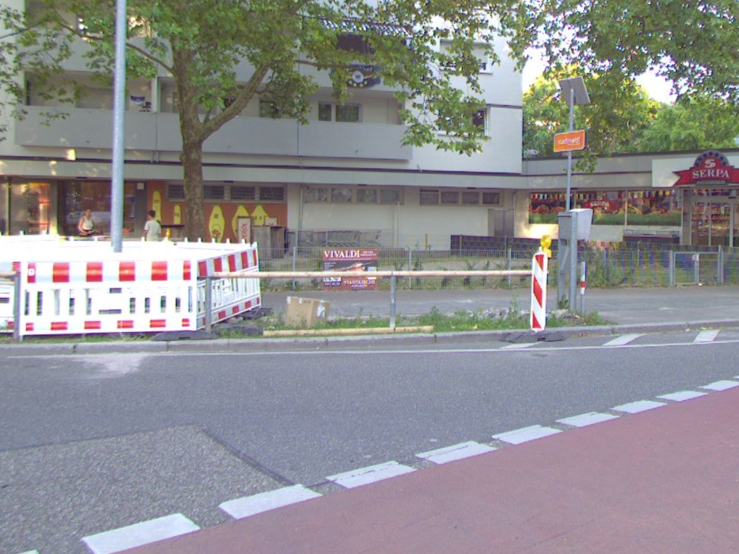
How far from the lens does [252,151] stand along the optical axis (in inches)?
1134

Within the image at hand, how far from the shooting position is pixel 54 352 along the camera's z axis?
8.76 metres

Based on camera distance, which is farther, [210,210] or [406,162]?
[406,162]

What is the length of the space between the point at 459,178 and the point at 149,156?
12.3 meters

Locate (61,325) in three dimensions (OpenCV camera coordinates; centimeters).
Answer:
(-385, 57, 922)

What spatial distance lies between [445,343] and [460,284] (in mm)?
6761

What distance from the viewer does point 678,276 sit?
17.7 metres

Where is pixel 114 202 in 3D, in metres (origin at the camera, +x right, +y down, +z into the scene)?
(-11.77, -3.32, 33.55)

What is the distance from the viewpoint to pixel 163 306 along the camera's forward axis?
12253mm

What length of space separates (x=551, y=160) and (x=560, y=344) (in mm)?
23527

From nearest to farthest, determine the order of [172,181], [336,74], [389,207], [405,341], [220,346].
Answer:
[220,346] < [405,341] < [336,74] < [172,181] < [389,207]

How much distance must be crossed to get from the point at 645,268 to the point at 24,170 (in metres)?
20.8

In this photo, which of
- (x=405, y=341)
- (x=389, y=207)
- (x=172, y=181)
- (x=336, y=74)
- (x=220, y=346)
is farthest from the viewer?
(x=389, y=207)

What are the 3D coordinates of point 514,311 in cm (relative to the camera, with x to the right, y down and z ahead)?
(220, 50, 1088)

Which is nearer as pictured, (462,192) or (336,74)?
(336,74)

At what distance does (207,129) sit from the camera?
2253 cm

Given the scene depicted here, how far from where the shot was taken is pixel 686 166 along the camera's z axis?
2564cm

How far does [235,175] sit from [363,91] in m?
7.08

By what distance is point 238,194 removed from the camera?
95.7ft

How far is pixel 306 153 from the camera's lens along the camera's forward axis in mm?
29094

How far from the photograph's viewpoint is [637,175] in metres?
27.1

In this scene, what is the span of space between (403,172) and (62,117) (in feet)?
42.5

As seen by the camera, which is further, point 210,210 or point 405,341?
point 210,210
